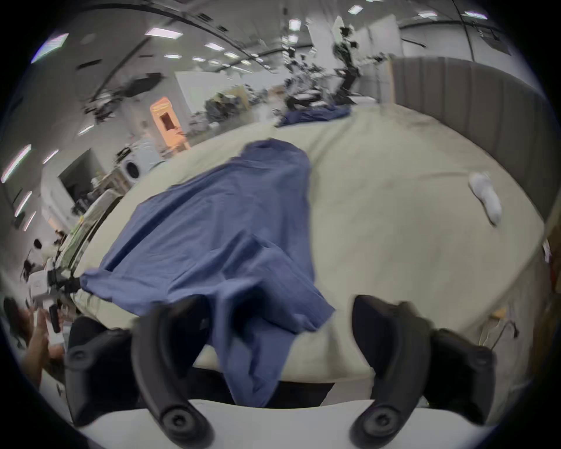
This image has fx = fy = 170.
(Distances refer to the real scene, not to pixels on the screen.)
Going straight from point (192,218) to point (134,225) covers 0.215 m.
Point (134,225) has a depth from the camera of 0.305 m.
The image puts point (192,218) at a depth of 0.257 m.
